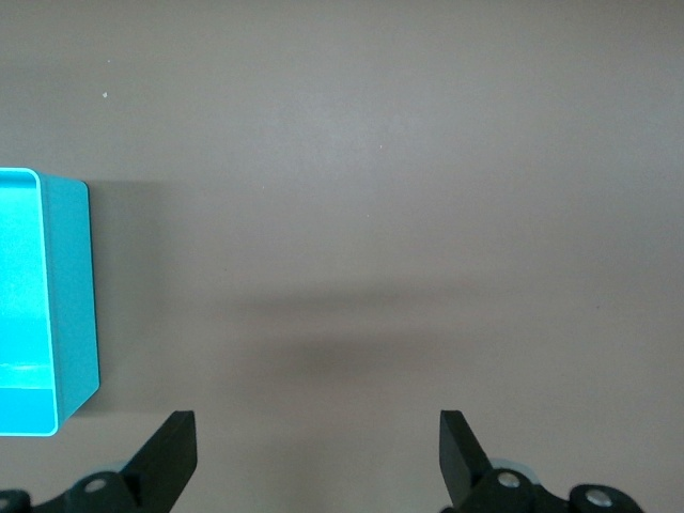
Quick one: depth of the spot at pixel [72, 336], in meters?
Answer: I'd say 0.525 m.
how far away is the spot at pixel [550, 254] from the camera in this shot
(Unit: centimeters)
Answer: 56.7 cm or so.
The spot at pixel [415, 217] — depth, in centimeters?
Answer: 56.1 cm or so.
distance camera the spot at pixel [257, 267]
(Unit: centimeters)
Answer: Approximately 57.3 cm.
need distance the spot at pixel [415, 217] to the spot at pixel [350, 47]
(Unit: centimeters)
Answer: Roughly 23.5 cm in a straight line.
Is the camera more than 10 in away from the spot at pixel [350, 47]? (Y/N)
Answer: Y
